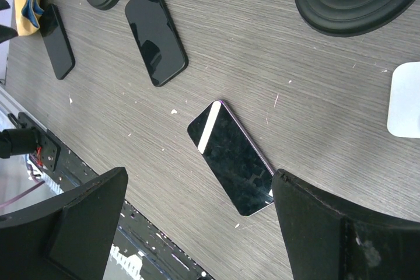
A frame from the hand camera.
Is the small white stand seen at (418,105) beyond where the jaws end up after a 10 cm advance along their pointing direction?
Nope
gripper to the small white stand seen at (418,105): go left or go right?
Right
